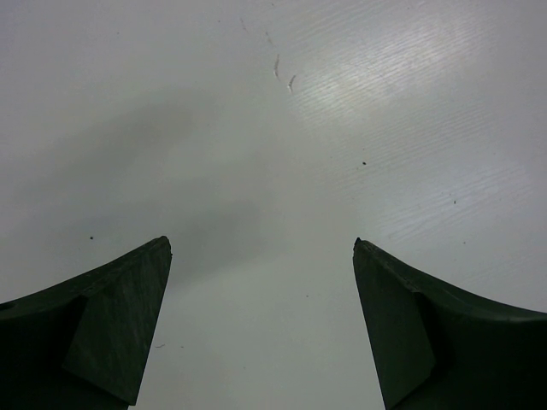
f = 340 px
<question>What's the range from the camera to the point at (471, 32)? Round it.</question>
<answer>roughly 11 inches</answer>
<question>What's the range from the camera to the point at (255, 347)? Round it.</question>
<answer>roughly 13 inches</answer>
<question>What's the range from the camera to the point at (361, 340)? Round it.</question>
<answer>roughly 14 inches</answer>
